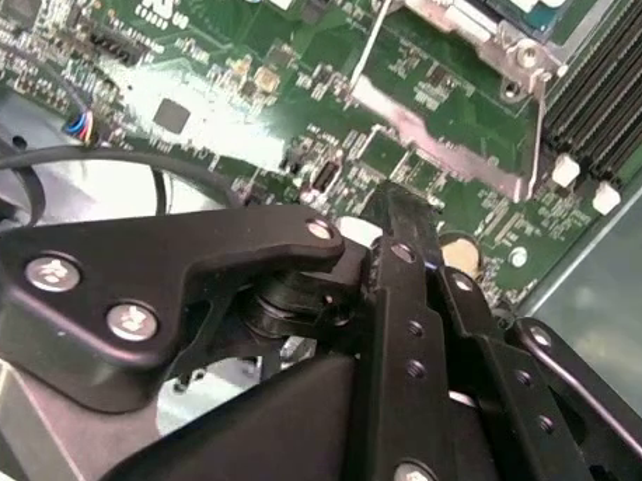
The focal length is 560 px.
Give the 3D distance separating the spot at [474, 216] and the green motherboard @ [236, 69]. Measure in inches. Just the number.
4.3
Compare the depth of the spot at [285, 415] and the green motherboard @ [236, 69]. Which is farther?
green motherboard @ [236, 69]
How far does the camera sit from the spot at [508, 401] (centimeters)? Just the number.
8.5
